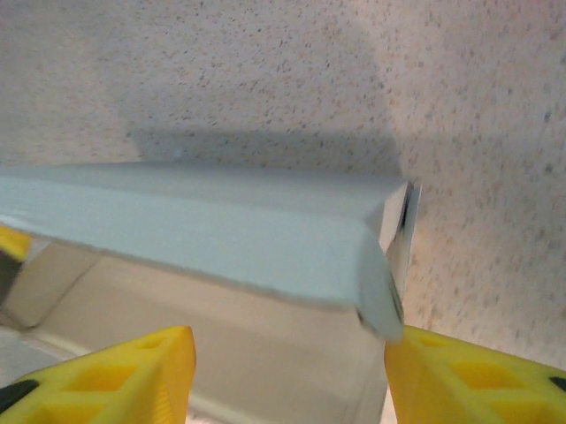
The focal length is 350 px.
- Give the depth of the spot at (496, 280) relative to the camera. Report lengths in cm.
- 18.2 centimetres
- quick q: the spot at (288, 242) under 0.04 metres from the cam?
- No
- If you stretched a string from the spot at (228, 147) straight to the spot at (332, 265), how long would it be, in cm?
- 21.5 centimetres
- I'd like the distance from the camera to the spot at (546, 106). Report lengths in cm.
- 19.5 centimetres
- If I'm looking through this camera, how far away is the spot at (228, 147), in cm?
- 26.9 centimetres
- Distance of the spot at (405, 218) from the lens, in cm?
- 20.3 centimetres
